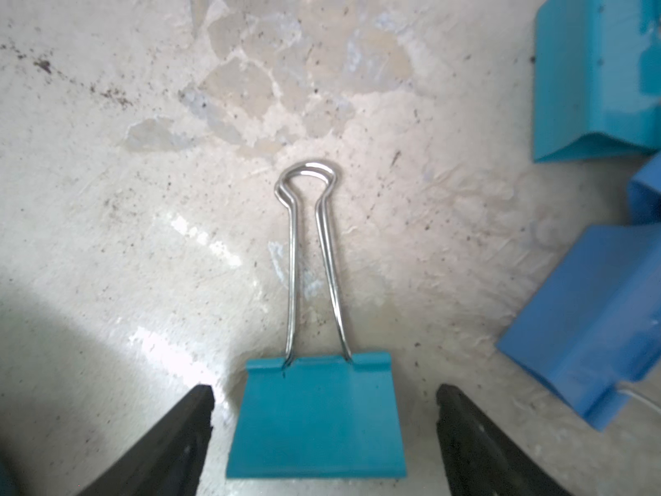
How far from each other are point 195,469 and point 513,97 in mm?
157

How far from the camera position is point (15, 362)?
0.112 meters

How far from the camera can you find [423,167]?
0.103 m

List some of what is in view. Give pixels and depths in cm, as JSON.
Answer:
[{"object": "teal clip", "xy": [317, 420], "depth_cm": 8.5}]

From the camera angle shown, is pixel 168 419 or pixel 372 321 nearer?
pixel 168 419

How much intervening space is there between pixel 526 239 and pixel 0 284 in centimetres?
20.8

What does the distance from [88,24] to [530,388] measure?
0.217 m

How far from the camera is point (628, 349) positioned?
3.21 inches

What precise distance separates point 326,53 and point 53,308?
14.6 centimetres

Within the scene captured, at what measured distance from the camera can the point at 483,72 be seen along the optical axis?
4.01 inches

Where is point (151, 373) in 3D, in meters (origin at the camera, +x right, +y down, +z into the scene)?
(-0.070, 0.046, 0.107)

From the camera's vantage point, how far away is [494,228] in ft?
0.328

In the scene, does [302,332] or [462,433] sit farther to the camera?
[302,332]

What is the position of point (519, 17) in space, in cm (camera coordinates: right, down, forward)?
(6.8, -7.8, 10.2)

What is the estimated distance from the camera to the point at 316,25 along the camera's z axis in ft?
0.351

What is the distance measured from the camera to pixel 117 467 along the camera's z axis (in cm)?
6.1

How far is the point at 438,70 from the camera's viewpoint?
10.3 centimetres
